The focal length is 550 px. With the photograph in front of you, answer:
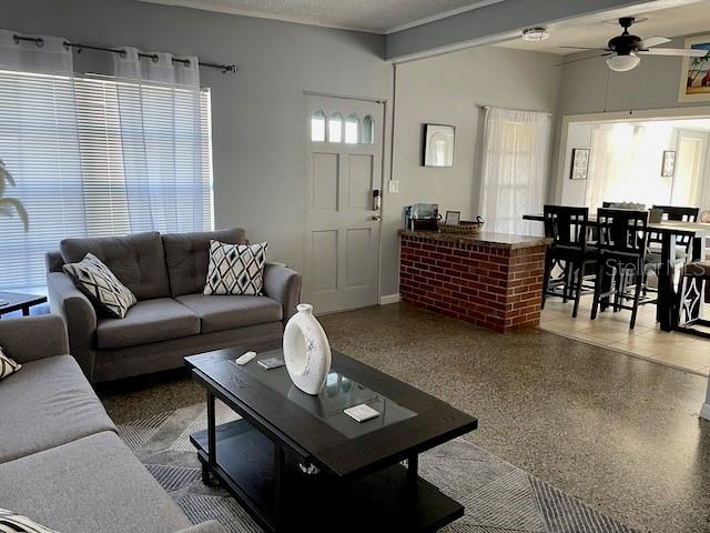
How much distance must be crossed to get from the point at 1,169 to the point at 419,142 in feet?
11.6

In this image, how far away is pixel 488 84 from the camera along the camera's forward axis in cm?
581

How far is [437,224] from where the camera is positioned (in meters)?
5.29

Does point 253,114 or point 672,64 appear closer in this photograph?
point 253,114

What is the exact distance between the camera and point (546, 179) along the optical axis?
22.0ft

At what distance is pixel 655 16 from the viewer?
15.3 feet

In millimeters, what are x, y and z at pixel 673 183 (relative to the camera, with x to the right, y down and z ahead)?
(5228, -1355, 8977)

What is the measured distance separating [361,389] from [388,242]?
3368 mm

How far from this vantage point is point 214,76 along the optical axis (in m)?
4.19

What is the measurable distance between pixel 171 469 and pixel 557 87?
6002 millimetres

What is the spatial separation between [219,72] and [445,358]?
9.00 feet

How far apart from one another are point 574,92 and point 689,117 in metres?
1.34

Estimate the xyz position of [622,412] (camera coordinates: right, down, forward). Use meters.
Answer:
(1.51, 0.82, 3.08)

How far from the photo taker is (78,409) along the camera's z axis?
6.53 ft

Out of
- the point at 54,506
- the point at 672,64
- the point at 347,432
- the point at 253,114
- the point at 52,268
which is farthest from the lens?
the point at 672,64

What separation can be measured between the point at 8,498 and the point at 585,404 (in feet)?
9.35

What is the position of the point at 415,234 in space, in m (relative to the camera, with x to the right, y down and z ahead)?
(0.58, -0.30, 5.22)

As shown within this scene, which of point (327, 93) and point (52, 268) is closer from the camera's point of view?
point (52, 268)

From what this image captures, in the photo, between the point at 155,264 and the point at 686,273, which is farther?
the point at 686,273

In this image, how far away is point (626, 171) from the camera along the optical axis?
25.9 ft

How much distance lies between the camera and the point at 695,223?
5.52 m

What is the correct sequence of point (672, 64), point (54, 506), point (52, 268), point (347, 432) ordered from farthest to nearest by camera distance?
1. point (672, 64)
2. point (52, 268)
3. point (347, 432)
4. point (54, 506)

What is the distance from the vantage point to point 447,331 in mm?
4598
